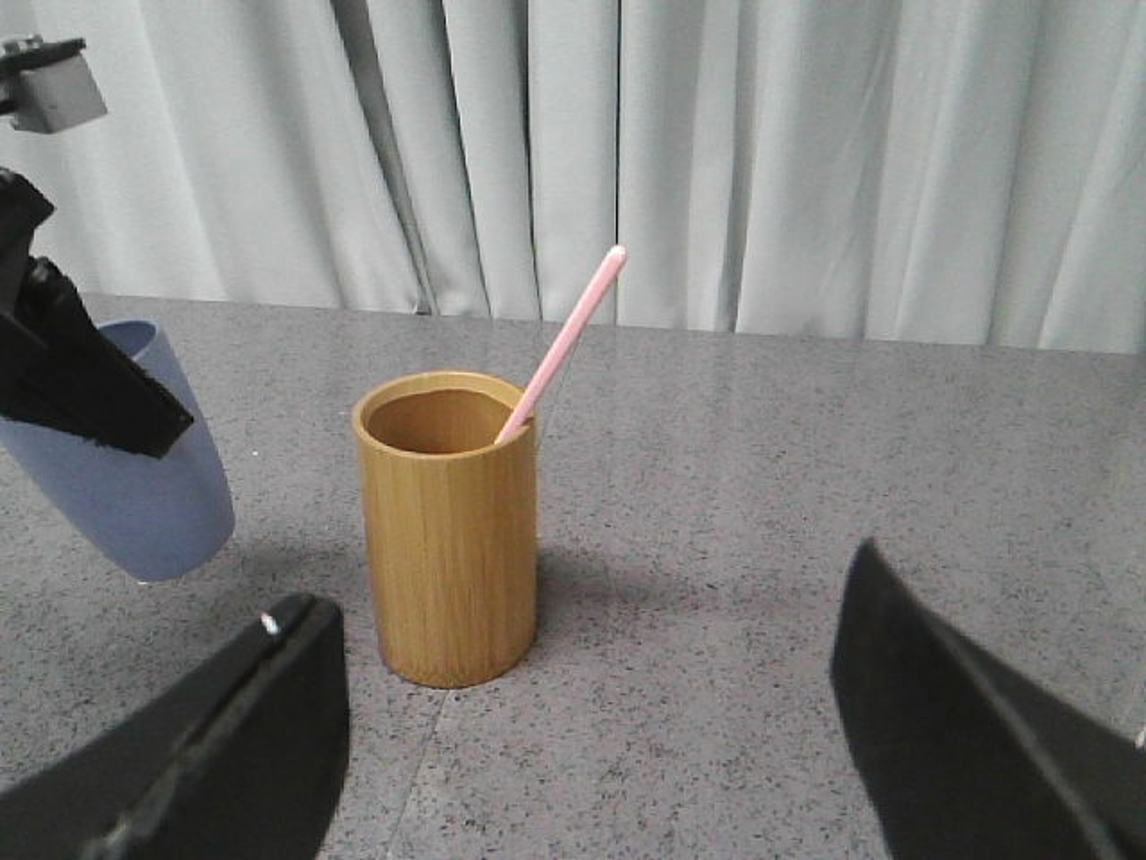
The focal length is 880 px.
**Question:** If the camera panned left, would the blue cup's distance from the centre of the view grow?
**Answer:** no

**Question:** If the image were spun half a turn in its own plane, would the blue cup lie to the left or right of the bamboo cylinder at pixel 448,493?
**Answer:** right

